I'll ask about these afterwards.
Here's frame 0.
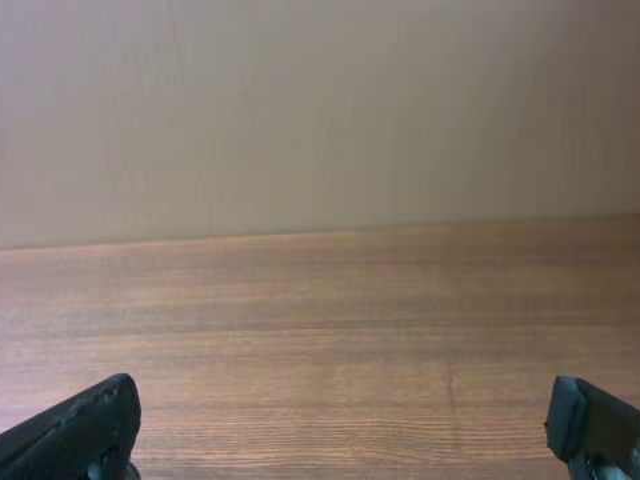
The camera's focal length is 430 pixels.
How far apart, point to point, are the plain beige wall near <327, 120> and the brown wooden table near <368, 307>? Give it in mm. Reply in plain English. Straight-line distance, the plain beige wall near <327, 120> to the brown wooden table near <368, 307>: 262 mm.
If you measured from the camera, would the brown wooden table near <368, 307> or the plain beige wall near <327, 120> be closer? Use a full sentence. Depth-wise, of the brown wooden table near <368, 307> and the plain beige wall near <327, 120>, the nearer is the brown wooden table.
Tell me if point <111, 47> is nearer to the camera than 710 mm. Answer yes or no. yes
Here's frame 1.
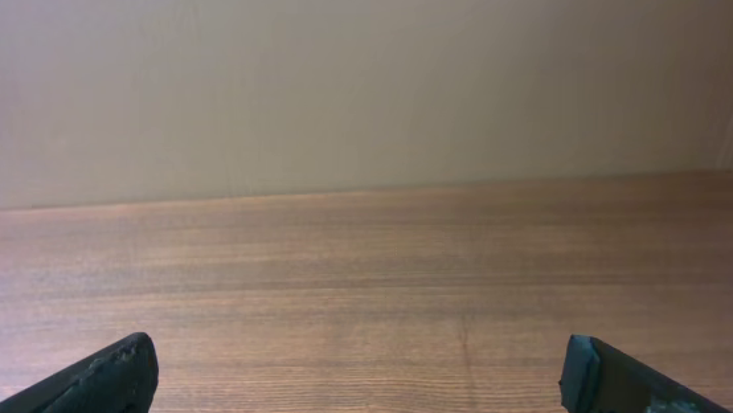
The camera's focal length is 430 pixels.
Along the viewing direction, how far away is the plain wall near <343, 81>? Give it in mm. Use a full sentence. Judging by eye, the plain wall near <343, 81> is 571 mm from the camera.
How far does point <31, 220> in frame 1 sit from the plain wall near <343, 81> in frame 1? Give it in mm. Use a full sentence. The segment joining the plain wall near <343, 81> in frame 1 and point <31, 220> in frame 1 has a length of 499 mm.
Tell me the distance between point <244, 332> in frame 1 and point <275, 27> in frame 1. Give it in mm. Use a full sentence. Measured point to point, point <244, 332> in frame 1 and point <275, 27> in frame 1 are 376 mm apart.
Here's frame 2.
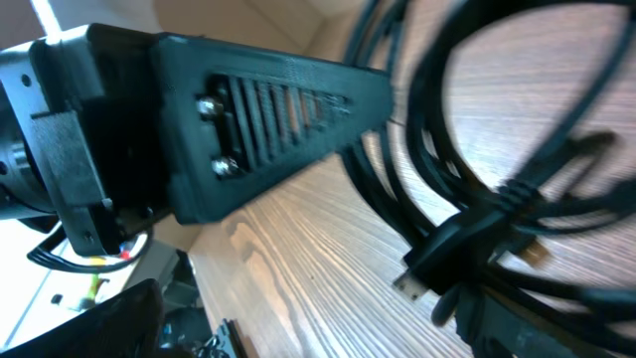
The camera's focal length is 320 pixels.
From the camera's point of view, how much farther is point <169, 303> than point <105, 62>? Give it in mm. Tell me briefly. Depth-wise, point <169, 303> exceeds point <105, 62> by 2211 mm.
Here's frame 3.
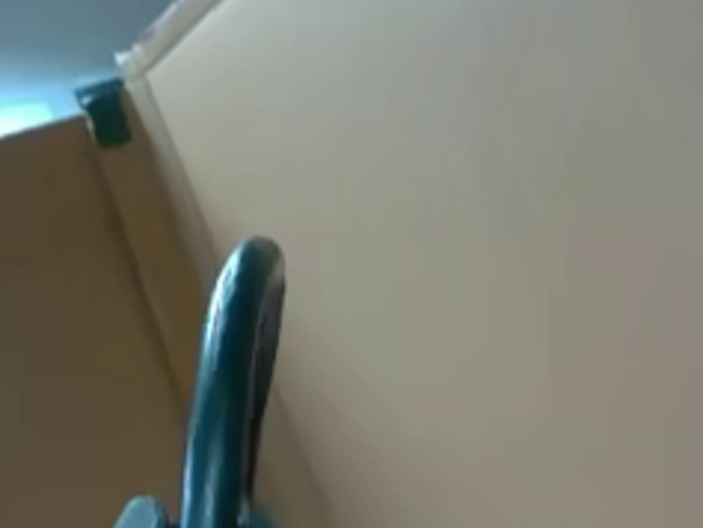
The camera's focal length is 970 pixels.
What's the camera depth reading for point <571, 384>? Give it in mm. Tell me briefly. The distance between the lens and point <571, 384> is 725 mm.
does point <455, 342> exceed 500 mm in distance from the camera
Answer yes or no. yes
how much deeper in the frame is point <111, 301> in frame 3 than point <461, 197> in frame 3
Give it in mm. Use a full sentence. The front-to-back separation from point <461, 197> in frame 3 back to point <111, 301> in frame 3 is 265 mm.
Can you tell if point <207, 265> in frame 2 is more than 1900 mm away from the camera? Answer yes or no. no
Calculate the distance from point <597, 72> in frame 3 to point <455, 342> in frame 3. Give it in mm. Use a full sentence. Point <597, 72> in frame 3 and point <455, 342> in frame 3 sit about 274 mm from each other.
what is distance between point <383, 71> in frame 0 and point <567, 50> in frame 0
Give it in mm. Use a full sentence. The direct distance between point <383, 71> in frame 0 and point <567, 50> in frame 0 works out to 229 mm.
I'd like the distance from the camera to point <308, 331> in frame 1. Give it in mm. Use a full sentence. The z-distance from the camera to point <308, 331> in frame 1 is 375 mm.
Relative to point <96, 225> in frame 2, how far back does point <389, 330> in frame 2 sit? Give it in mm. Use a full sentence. The depth gap between point <96, 225> in frame 2 and the farther point <389, 330> in frame 2 is 251 mm.
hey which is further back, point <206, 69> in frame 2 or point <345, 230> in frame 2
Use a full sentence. For point <206, 69> in frame 2 versus point <345, 230> in frame 2, the deeper object is point <345, 230> in frame 2.
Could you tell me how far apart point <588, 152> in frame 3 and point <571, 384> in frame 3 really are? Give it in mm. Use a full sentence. The real-world distance between point <588, 152> in frame 3 and point <571, 384> in frame 3 is approximately 176 mm.
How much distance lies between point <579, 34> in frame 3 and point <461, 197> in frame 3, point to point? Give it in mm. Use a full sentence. distance from point <579, 34> in frame 3 to point <461, 197> in frame 3 is roughly 172 mm
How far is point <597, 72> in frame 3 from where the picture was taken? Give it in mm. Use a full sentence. Point <597, 72> in frame 3 lies at roughly 621 mm from the camera.
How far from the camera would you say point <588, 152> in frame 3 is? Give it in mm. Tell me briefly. The depth of point <588, 152> in frame 3 is 647 mm.
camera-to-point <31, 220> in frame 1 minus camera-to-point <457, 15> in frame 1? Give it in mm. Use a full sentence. Compared with point <457, 15> in frame 1, point <31, 220> in frame 1 is farther from the lens by 89 mm.
